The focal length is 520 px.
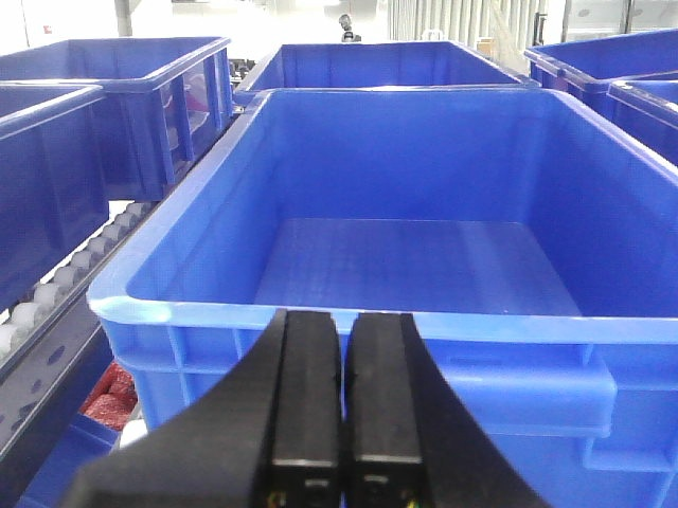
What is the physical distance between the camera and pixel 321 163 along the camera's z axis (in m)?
0.611

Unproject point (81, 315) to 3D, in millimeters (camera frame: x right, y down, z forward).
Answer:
(-225, 78, 482)

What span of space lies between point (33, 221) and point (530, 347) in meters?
0.496

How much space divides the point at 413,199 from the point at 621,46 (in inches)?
25.97

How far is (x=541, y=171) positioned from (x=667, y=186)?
230mm

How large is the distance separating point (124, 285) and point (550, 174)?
0.451 metres

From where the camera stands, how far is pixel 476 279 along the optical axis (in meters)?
0.512

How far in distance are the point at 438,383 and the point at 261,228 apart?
0.443 m

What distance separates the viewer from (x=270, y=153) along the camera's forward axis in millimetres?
569

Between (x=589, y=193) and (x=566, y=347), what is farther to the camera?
(x=589, y=193)

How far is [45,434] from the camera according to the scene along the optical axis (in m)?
0.373

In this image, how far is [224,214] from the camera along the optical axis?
38.2 centimetres

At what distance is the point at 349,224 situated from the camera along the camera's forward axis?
62.7 centimetres

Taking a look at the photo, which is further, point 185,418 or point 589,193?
point 589,193

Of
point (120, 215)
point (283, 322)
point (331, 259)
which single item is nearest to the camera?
point (283, 322)

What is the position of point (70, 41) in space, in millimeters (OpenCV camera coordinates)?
(-486, -360, 1000)

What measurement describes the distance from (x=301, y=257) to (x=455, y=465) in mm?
488

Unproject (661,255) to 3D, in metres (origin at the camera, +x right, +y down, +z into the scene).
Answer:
(0.212, 0.015, 0.334)

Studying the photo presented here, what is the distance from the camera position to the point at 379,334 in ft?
0.355

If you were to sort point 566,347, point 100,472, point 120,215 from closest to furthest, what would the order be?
point 100,472
point 566,347
point 120,215

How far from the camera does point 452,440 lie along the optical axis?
0.078 m

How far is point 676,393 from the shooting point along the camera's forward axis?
0.205 meters
